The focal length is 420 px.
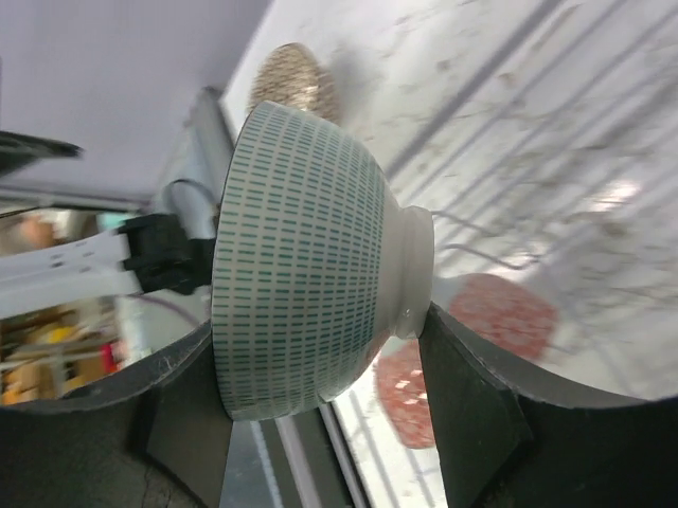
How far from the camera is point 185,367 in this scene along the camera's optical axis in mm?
89

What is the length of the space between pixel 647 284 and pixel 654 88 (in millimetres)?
113

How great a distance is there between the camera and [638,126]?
0.242 metres

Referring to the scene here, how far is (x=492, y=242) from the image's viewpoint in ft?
1.005

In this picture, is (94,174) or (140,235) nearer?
(140,235)

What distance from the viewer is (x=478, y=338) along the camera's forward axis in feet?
0.353

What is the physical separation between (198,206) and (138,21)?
0.270 meters

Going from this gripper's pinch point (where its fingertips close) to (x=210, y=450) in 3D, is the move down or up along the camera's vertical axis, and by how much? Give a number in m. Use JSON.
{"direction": "down", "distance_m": 0.029}

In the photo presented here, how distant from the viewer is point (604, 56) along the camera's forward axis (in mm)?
255

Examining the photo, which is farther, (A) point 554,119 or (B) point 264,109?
(A) point 554,119

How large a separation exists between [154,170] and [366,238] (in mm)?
789

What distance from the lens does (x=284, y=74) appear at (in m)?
0.432

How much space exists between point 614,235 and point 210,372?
25.1 cm

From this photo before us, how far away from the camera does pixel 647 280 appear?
0.236m

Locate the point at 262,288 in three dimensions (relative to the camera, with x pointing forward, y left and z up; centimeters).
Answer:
(9.9, 1.8, -0.8)

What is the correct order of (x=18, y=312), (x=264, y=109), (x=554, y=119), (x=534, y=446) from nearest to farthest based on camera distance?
(x=534, y=446), (x=264, y=109), (x=554, y=119), (x=18, y=312)

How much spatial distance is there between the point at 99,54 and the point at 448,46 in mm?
502

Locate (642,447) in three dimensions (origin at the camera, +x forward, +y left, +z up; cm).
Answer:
(4.5, -3.3, -2.1)

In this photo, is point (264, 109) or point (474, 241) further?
point (474, 241)

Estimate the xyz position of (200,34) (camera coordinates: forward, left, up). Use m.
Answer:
(0.606, 0.201, 0.326)

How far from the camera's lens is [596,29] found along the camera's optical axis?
0.259 metres

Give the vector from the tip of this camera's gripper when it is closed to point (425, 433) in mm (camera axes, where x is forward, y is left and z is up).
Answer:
(55, -46, -68)

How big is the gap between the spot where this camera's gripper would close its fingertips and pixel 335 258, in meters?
0.047

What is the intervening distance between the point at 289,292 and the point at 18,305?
44.0 centimetres

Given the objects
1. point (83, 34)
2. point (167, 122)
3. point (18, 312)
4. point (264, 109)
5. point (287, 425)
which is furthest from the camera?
point (167, 122)

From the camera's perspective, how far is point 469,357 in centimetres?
9.4

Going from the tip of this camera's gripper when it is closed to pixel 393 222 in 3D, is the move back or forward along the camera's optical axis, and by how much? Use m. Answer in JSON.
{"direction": "back", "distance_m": 0.024}
